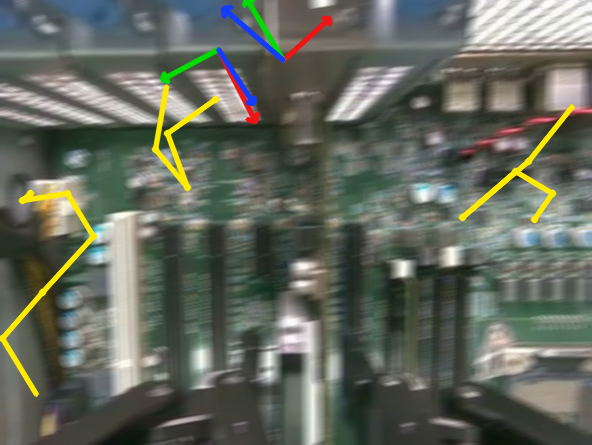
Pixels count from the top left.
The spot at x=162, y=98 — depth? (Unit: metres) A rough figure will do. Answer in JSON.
{"estimate_m": 0.13}
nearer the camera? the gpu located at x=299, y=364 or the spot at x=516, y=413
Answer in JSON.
{"estimate": "spot at x=516, y=413"}
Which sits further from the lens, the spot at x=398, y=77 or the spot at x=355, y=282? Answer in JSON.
{"estimate": "spot at x=355, y=282"}
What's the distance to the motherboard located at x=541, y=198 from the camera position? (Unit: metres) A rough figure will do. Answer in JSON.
{"estimate_m": 0.20}
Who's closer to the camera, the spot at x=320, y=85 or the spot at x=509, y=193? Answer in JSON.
{"estimate": "spot at x=320, y=85"}
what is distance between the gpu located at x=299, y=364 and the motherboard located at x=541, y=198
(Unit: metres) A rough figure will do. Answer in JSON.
{"estimate_m": 0.14}
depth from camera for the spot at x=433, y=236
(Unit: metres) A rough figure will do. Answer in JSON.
{"estimate_m": 0.20}
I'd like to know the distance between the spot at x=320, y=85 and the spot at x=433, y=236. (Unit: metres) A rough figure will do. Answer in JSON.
{"estimate_m": 0.10}
